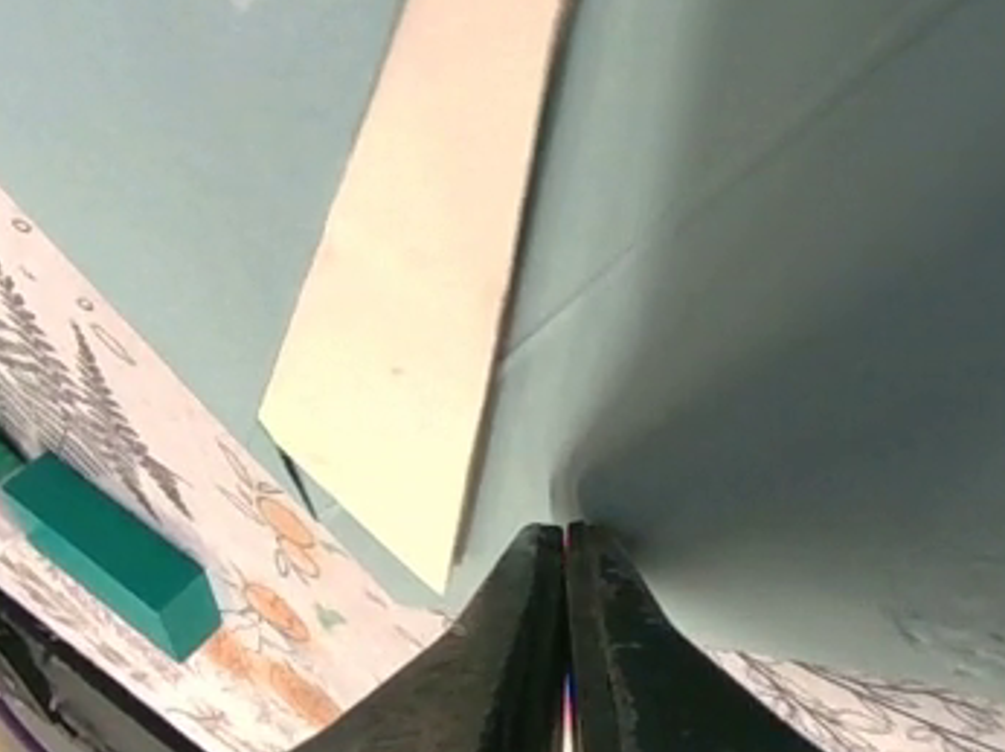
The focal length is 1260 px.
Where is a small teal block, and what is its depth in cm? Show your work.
Pixel: (94, 541)
Endpoints: (15, 477), (212, 631)
Size in pixels = sqrt((212 - 15)^2 + (631 - 477)^2) = 250 px
Physical size: about 5.4 cm
Distance from the camera = focal length * physical size / size in pixels = 1260 * 5.4 / 250 = 27.2 cm
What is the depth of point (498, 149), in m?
0.115
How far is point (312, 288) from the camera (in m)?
0.154
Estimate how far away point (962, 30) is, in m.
0.079
